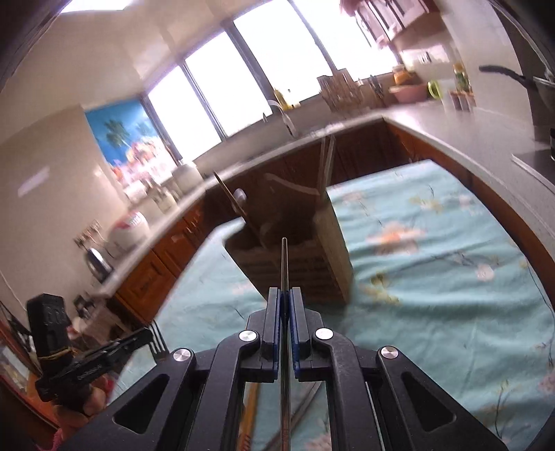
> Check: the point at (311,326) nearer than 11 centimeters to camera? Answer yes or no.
yes
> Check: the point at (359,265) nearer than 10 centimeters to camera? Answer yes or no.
no
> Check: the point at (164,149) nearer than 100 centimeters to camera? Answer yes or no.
no
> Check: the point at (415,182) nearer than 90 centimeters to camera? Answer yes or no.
yes
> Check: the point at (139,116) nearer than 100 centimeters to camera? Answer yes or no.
no
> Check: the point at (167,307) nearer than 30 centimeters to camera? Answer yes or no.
no
